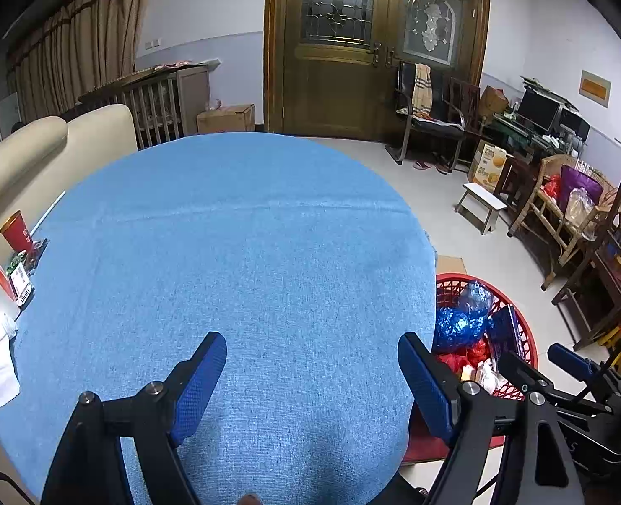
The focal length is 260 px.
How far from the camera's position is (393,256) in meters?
0.301

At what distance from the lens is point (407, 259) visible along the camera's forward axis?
300mm

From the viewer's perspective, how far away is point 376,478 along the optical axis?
0.127 meters

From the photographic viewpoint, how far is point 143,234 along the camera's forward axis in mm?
314

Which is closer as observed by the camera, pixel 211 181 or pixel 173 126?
pixel 211 181

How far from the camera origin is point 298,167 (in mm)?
477

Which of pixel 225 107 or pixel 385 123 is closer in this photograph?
pixel 225 107

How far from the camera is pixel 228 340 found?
0.211 m

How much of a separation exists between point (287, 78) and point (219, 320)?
2.562 m

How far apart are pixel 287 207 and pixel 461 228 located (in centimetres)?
147.4

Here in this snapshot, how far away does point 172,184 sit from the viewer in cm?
42.5

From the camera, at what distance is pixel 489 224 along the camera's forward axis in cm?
141.3

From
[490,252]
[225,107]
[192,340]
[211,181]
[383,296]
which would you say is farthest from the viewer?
[225,107]

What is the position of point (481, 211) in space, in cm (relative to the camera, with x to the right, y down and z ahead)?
(112.3, -28.7, 141.5)

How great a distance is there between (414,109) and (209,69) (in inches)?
77.82

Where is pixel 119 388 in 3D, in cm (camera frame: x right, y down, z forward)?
(-17.3, 11.9, 15.9)

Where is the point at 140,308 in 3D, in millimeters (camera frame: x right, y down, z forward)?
(-181, 57, 226)

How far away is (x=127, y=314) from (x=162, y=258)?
3.40 inches

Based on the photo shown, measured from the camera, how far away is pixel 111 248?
0.291m

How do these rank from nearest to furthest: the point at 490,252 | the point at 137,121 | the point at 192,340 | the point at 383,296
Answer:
1. the point at 192,340
2. the point at 383,296
3. the point at 490,252
4. the point at 137,121

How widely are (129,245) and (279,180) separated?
0.876ft

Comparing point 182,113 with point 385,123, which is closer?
point 182,113

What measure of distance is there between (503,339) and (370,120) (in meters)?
2.604
